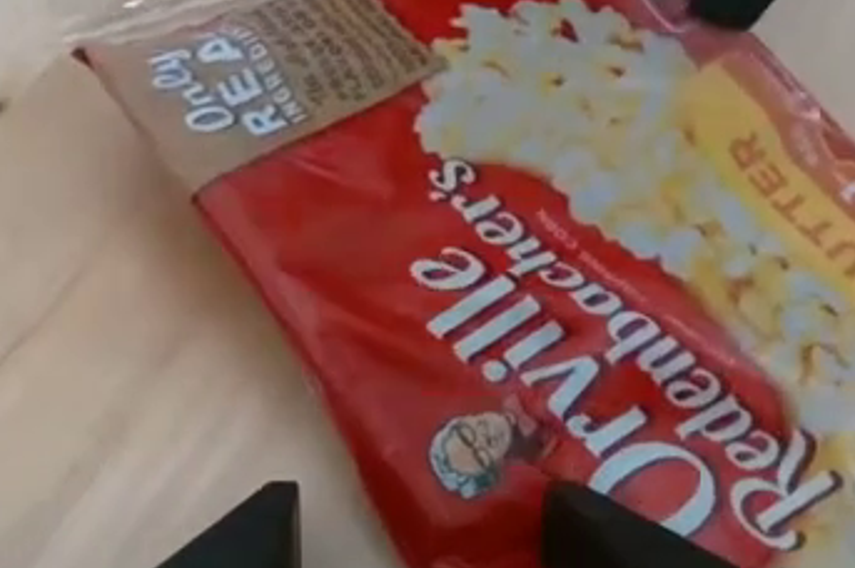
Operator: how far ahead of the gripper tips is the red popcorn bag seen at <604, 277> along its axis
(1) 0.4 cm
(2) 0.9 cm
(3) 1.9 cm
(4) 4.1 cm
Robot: 3
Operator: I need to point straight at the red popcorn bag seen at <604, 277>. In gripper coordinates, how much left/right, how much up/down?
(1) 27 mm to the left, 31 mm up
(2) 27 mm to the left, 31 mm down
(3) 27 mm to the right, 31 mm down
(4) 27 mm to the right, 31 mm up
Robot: 4
